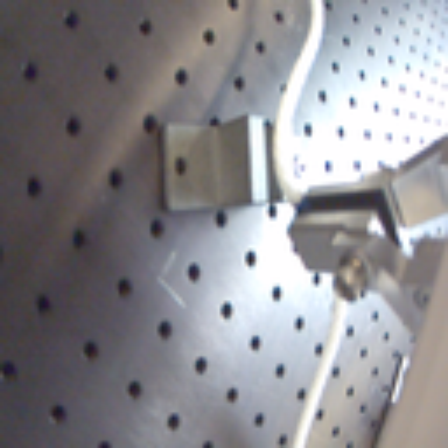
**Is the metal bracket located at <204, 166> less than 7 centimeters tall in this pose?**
Yes

